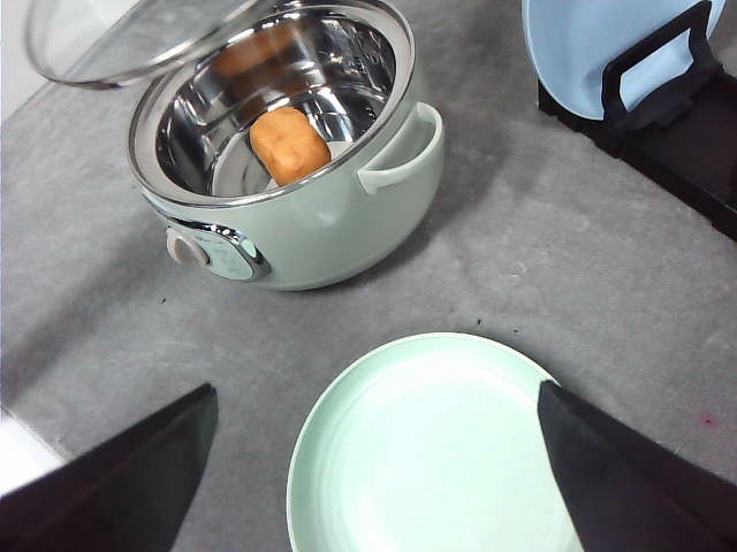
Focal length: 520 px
Measured from the camera, the spot at pixel (171, 388) sits behind the spot at pixel (641, 511) by three hundred sixty millimetres.
The actual distance between the spot at pixel (295, 284) and the spot at pixel (202, 378) is close to one hundred seventeen millimetres.
The camera is separated from the spot at pixel (133, 518) by eighty-eight millimetres.
Looking through the camera, the spot at pixel (614, 255) is about four hundred millimetres away.
